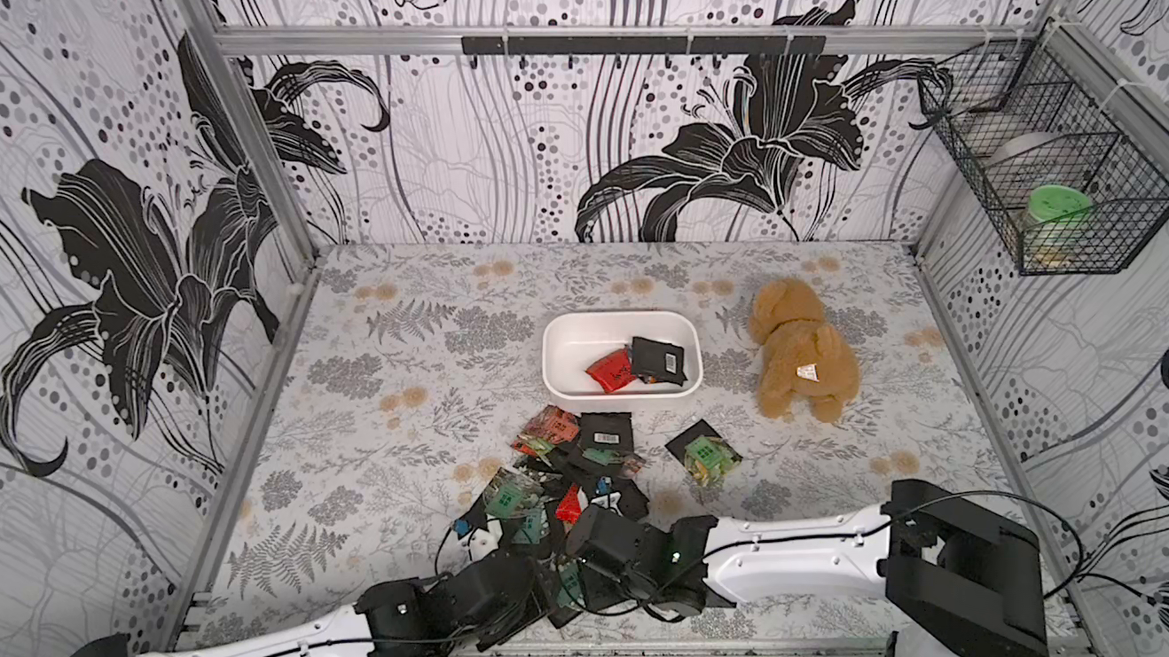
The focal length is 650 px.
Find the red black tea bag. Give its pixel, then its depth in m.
(551, 427), 0.968 m
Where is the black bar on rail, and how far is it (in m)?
(770, 46), 0.932 m
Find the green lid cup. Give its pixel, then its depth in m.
(1055, 222), 0.729 m
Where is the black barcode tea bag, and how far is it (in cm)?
(606, 438), 95.1 cm
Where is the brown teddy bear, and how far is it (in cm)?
(801, 355), 91.9 cm
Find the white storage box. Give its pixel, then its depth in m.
(570, 341), 1.073 m
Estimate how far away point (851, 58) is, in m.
0.990
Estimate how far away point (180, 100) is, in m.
0.888
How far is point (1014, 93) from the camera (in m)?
0.982
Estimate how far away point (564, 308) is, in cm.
115.0
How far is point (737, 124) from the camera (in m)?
1.082
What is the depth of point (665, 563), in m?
0.626
